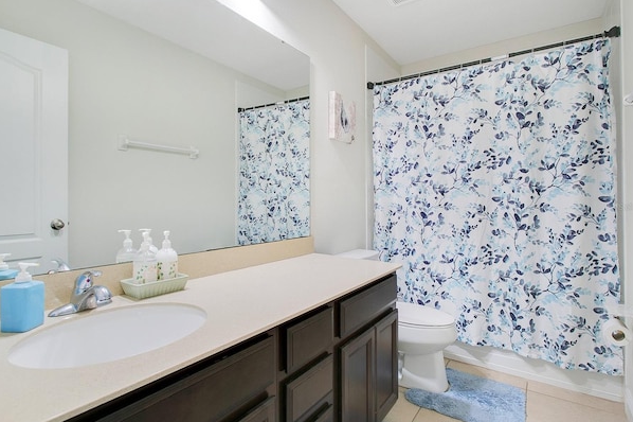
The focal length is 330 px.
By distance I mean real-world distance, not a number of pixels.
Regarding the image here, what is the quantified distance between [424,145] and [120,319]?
211 cm

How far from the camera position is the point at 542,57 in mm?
1968

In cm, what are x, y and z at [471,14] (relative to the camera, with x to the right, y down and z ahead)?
(112, -141, 234)

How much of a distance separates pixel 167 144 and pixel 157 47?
0.36 meters

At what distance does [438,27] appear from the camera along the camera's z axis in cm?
250

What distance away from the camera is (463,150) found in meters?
2.23

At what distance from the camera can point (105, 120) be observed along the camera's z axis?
109cm

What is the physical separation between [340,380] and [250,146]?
1117mm

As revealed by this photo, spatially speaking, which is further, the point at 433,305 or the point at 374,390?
the point at 433,305

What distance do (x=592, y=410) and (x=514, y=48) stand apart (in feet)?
8.53

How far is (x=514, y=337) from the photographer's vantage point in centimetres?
209

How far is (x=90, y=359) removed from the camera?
2.84 feet

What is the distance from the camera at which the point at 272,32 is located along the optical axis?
5.67 feet

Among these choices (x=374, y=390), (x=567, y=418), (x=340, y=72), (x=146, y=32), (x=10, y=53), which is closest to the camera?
(x=10, y=53)

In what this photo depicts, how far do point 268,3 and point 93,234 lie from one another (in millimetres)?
1406

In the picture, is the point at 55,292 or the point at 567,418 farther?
the point at 567,418

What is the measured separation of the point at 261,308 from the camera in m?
1.01

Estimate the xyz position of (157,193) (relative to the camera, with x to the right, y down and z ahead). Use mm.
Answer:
(-600, -66, 1238)

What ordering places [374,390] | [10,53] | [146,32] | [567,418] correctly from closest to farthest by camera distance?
[10,53] → [146,32] → [374,390] → [567,418]

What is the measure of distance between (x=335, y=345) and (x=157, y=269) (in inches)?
27.4

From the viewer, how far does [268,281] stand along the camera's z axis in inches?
52.7

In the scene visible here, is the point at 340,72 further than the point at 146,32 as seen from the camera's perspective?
Yes

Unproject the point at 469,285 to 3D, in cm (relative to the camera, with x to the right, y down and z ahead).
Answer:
(104, 51, 223)
